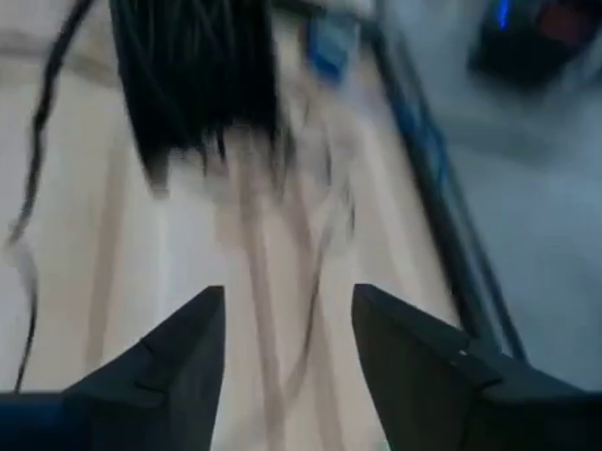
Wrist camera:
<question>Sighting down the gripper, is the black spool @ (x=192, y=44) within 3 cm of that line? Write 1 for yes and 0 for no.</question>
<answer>0</answer>
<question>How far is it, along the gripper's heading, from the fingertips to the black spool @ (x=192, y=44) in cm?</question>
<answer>1.6 cm</answer>
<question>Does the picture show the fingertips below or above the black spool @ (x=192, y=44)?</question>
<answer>below</answer>
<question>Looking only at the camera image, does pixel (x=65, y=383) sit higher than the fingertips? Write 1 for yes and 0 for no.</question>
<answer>0</answer>
